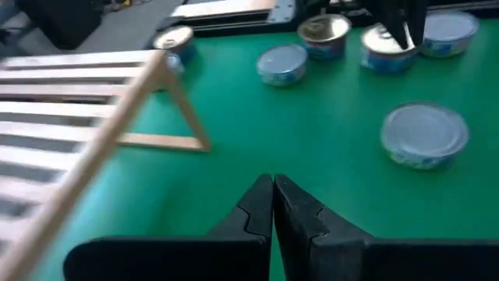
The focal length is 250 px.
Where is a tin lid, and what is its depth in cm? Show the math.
Location: (324, 27)
Opposite edges: (298, 28), (350, 28)
Size in the image = 350 - 298 = 52 px
Real size ≈ 9.2 cm
Distance from the camera = focal length · real size / size in the image = 250 · 9.2 / 52 = 44.2 cm
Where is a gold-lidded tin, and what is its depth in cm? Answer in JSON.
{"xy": [174, 40], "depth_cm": 54.8}
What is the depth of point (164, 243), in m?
0.035
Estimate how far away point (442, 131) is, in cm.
29.0
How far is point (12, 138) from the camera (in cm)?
23.0
